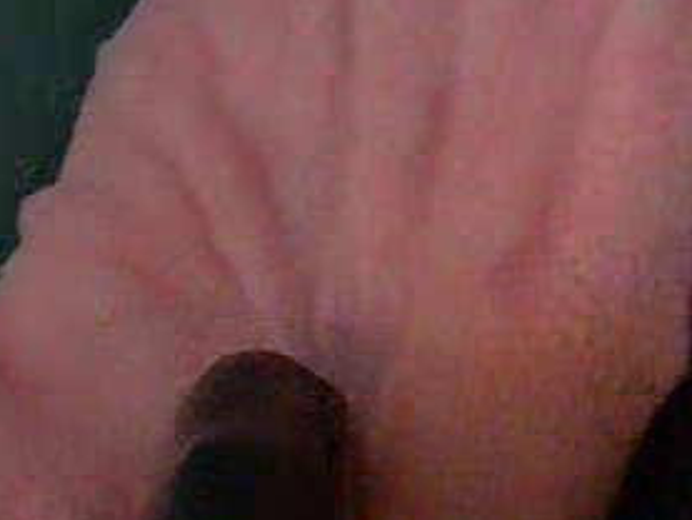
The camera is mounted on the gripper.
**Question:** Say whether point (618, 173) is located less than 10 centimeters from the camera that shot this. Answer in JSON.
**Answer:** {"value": true}

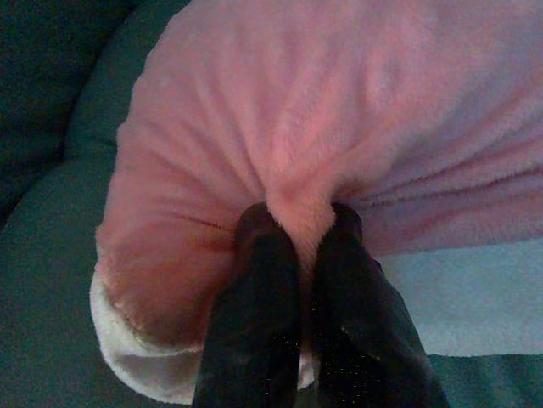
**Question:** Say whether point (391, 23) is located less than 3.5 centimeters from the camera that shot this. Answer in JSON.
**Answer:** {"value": false}

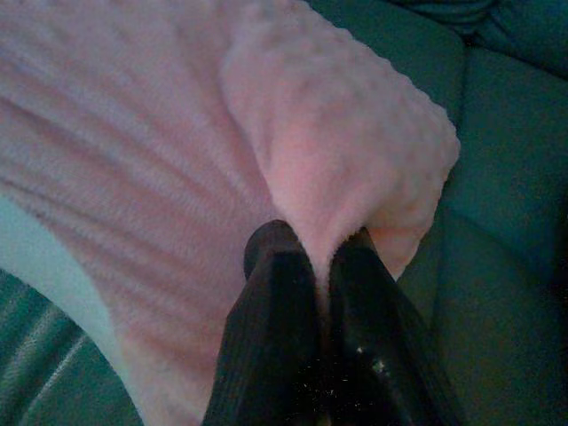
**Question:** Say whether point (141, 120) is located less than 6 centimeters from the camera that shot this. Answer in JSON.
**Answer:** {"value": false}

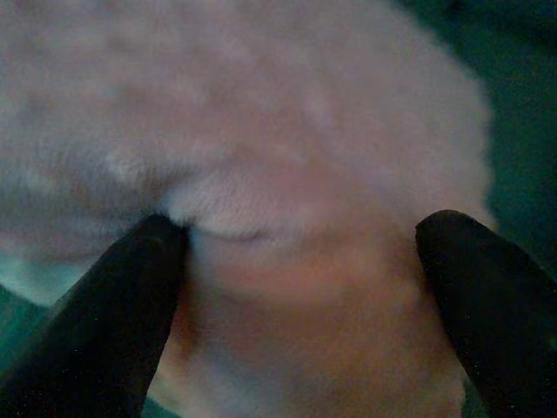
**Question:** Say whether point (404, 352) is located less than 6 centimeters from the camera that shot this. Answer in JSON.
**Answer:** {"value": false}

